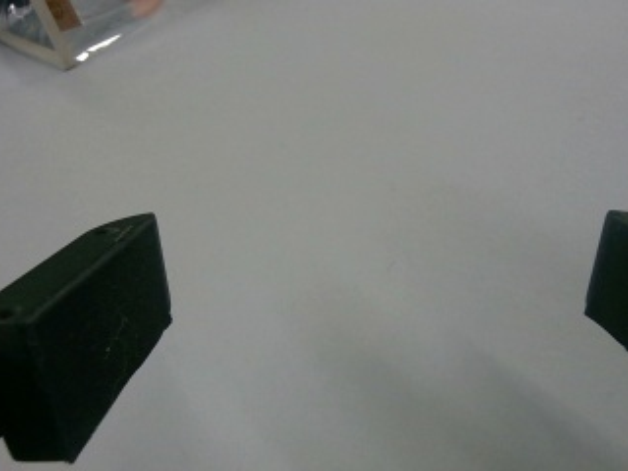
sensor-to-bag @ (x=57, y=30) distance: 36.2 centimetres
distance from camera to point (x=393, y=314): 14.6 centimetres
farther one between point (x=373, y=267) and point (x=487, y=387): Point (x=373, y=267)
